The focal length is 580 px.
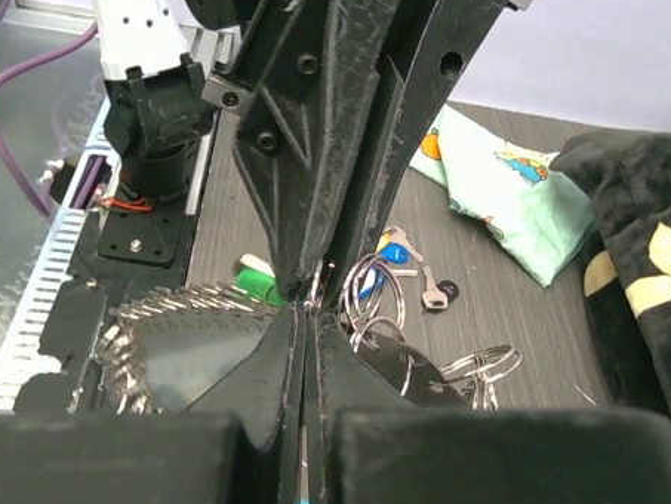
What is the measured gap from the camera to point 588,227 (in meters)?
0.639

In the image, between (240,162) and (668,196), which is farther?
(668,196)

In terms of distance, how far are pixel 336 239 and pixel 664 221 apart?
45.7 cm

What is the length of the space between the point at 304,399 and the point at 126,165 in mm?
494

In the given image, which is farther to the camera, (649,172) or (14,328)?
(649,172)

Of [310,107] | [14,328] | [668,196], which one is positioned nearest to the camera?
[310,107]

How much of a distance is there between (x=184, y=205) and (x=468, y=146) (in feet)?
1.086

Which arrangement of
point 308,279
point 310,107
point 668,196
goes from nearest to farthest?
point 308,279
point 310,107
point 668,196

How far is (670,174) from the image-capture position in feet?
1.721

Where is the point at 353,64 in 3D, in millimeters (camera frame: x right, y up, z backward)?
(5, 52, -161)

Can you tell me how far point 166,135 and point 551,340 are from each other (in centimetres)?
40.7

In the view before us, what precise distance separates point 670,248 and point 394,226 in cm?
25.7

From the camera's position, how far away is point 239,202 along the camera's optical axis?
606mm

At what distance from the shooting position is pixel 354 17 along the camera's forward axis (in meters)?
0.160

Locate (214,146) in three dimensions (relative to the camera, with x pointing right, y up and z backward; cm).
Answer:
(-13.8, 12.0, -65.3)

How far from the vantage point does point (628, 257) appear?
1.687 ft

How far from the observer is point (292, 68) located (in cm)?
19.0

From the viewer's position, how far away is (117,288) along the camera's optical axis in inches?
19.96

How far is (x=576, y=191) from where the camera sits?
66.2cm

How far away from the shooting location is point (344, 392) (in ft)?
0.292

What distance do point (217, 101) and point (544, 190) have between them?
0.535 meters

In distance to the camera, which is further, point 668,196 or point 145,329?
point 668,196

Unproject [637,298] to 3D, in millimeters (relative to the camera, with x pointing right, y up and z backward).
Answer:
(246, -38, -480)
